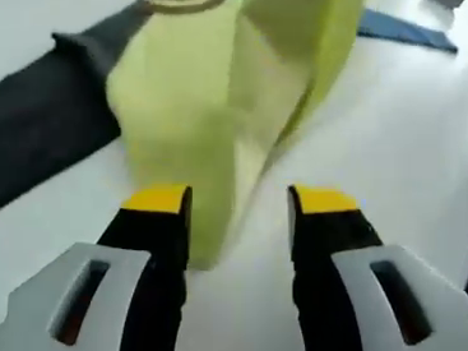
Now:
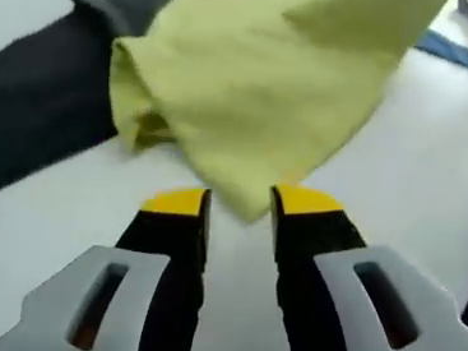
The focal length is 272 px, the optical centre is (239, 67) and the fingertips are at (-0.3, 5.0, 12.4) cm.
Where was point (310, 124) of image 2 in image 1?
[275, 126]
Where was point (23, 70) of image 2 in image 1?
[13, 105]
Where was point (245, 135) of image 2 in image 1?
[217, 146]
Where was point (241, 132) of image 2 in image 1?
[213, 143]
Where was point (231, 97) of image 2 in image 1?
[200, 113]
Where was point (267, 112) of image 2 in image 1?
[234, 122]
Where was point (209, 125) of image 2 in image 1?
[183, 143]
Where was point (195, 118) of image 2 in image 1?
[170, 137]
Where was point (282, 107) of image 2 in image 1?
[247, 116]
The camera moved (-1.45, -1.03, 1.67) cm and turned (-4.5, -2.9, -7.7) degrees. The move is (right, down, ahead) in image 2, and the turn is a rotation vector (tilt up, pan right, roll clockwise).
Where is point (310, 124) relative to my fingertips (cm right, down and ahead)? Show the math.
Match in image 1: (275, 126)
Lens distortion: too large to triangulate
Estimated depth ≈ 18.1 cm
Right of the camera ≈ 4.9 cm
Down from the camera ≈ 4.0 cm
Offset = (right, down, depth) - fingertips = (4.9, 4.0, 18.1) - (-0.3, 5.0, 12.4) = (5.2, -1.0, 5.7) cm
Is that point where the fingertips would close? no
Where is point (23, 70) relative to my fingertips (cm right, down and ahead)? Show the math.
Match in image 1: (13, 105)
Lens distortion: significant, but it mostly cancels in the depth
With the camera's turn undone = (13, 105) rotated by (4.5, 2.9, 7.7) degrees = (35, 54)
Shift in y = 54 - 70 = -16 px
Pixels from centre = 54 - 67 = -13 px
Depth = (focal length * move down - pixels from centre * move ahead) / shift = (272 * (-1.03) - (-13) * 1.67) / (-16) = (-280.16 - (-21.71)) / (-16) = -258.45 / (-16) = 16.2 cm
Right of the camera ≈ -16.8 cm
Down from the camera ≈ 0.3 cm
Offset = (right, down, depth) - fingertips = (-16.8, 0.3, 16.2) - (-0.3, 5.0, 12.4) = (-16.5, -4.7, 3.8) cm
Is that point where the fingertips would close? no
